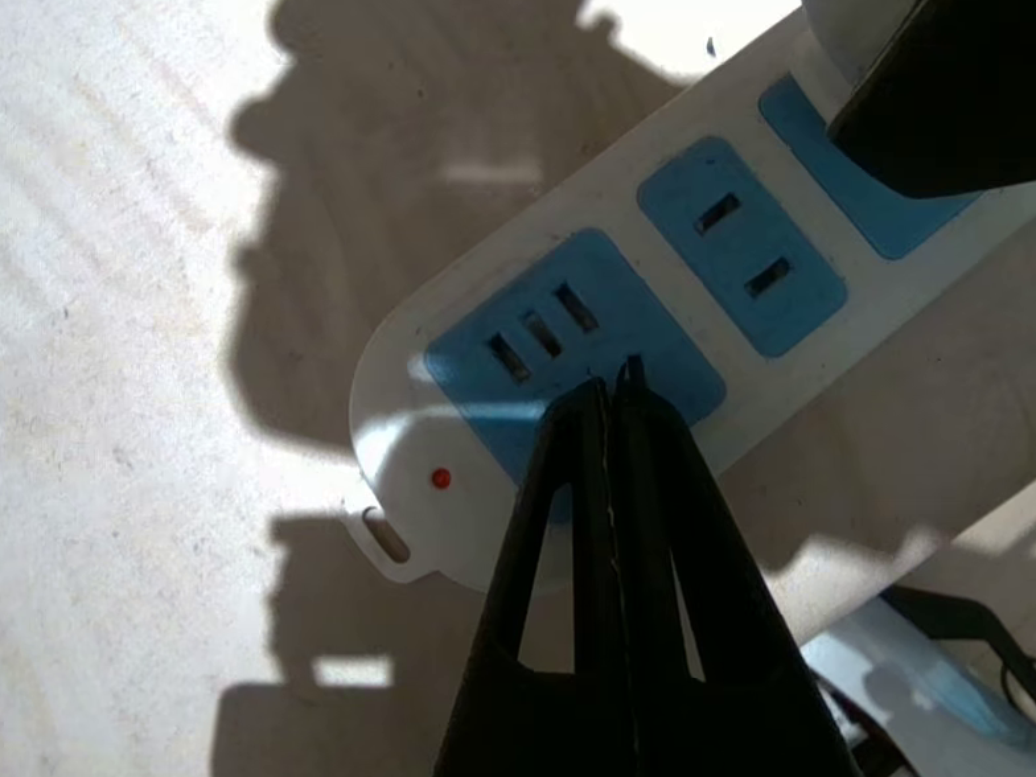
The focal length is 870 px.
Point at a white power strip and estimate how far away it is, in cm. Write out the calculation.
Pixel: (443, 490)
Edges: (577, 172), (771, 432)
Apparent size = sqrt((771 - 577)**2 + (432 - 172)**2) = 324 px
Actual size ~ 5.6 cm
Depth = focal length * actual size / apparent size = 870 * 5.6 / 324 = 15.0 cm
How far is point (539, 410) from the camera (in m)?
0.14
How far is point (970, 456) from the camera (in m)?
0.16
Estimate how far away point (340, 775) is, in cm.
16.3
